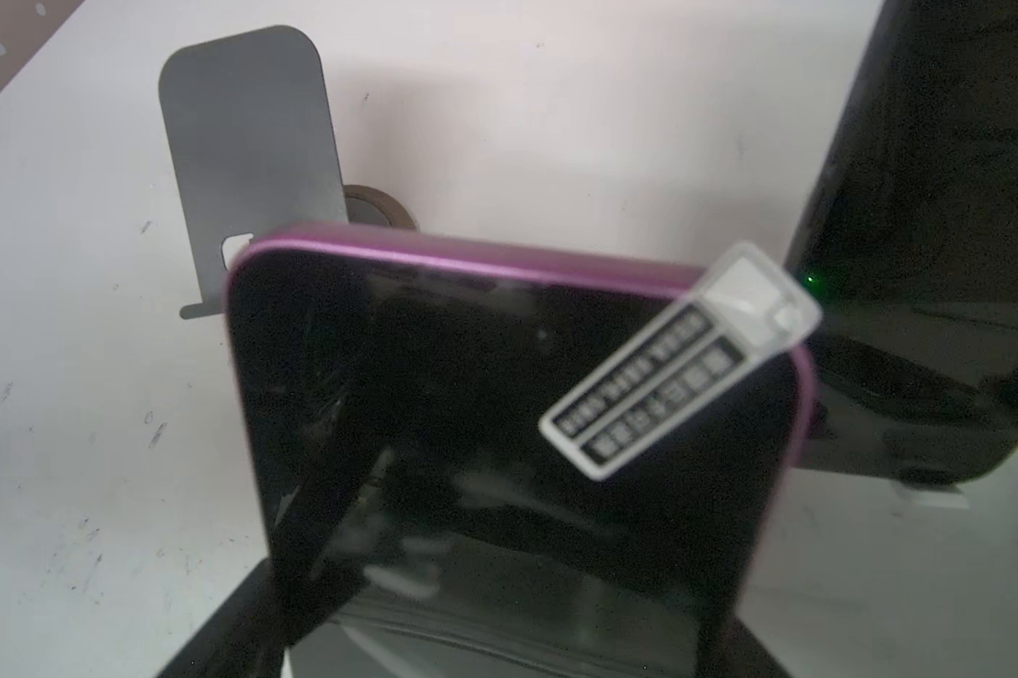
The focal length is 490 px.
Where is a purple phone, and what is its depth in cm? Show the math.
Pixel: (503, 599)
Edge pixels: (257, 482), (776, 482)
Apparent size = 776 - 257 = 519 px
Physical size ≈ 7.1 cm
Distance from the camera = focal length × physical size / apparent size = 490 × 7.1 / 519 = 6.7 cm
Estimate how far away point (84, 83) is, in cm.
36.4
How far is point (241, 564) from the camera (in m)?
0.207
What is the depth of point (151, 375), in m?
0.250
